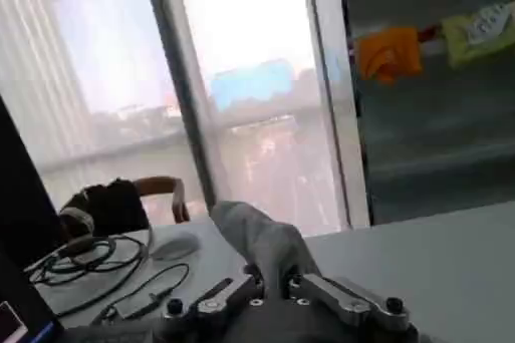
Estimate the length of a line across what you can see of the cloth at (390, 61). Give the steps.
True span ≈ 14.8 cm
Edges: (383, 31), (395, 78)
Apparent span = √((395 − 383)² + (78 − 31)²) = 49 px
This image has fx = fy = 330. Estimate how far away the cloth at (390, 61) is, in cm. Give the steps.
Depth = focal length × true span / apparent span = 330 × 14.8 / 49 = 99.7 cm
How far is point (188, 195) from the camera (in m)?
1.90
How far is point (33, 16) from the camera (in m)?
1.71
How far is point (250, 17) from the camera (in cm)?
156.1
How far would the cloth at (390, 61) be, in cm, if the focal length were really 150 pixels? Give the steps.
Depth = focal length × true span / apparent span = 150 × 14.8 / 49 = 45.3 cm
